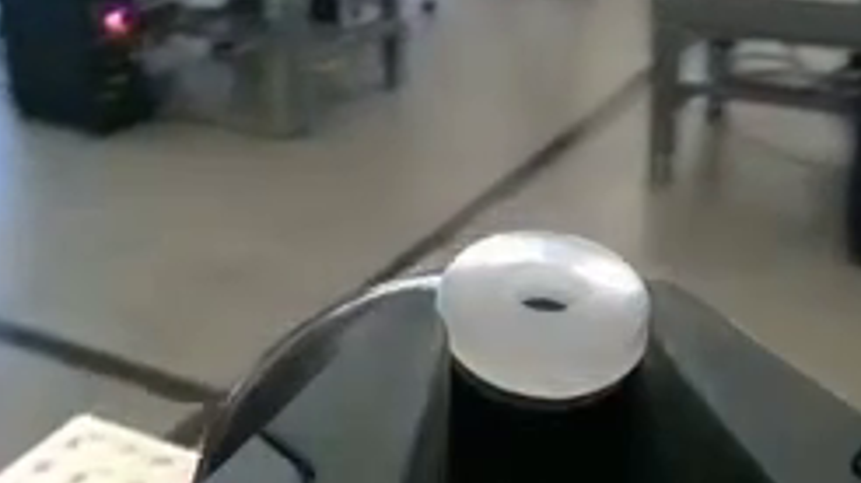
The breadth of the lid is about 1.8 centimeters.
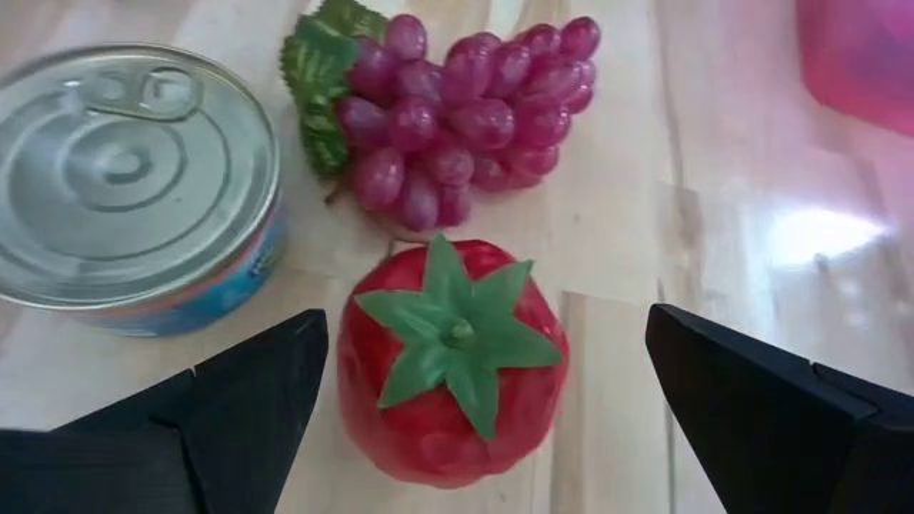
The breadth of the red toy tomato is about 5.8 centimeters.
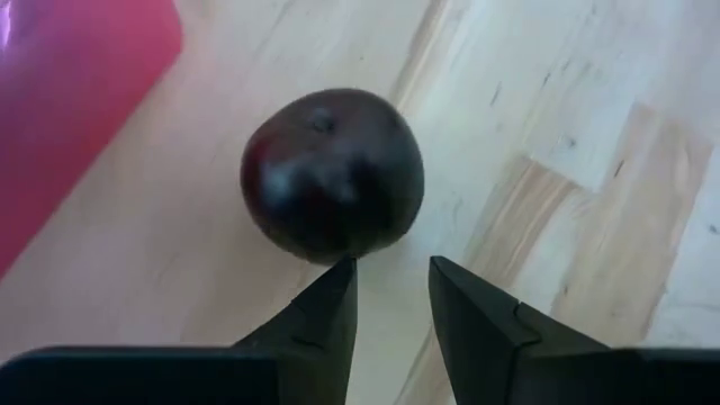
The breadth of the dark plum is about 5.5 centimeters.
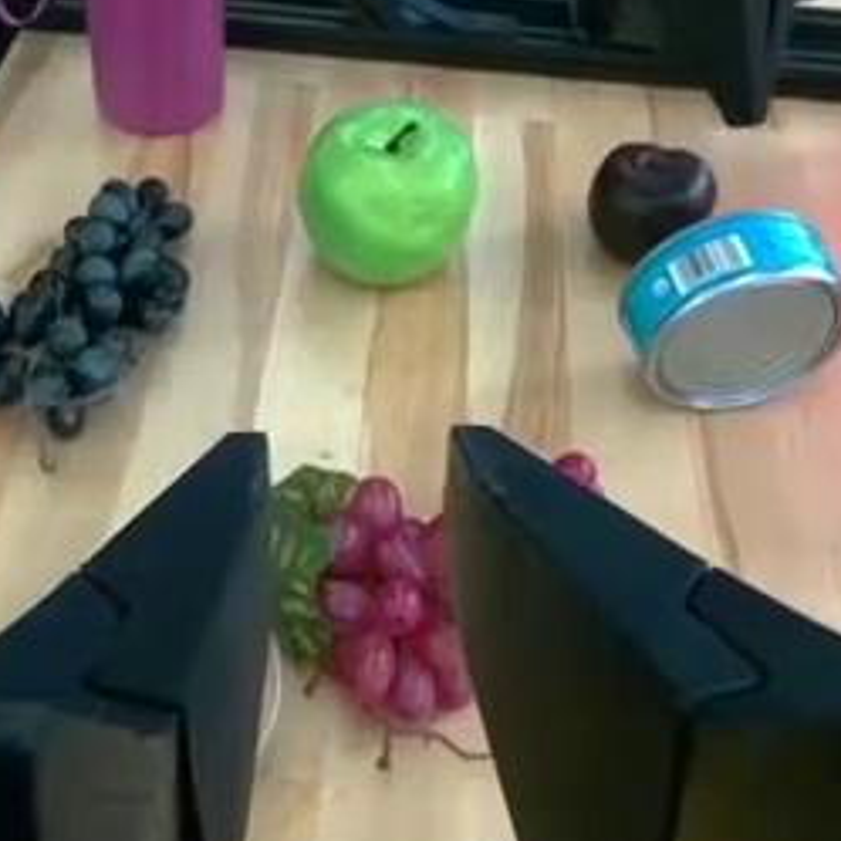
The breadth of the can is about 8.0 centimeters.
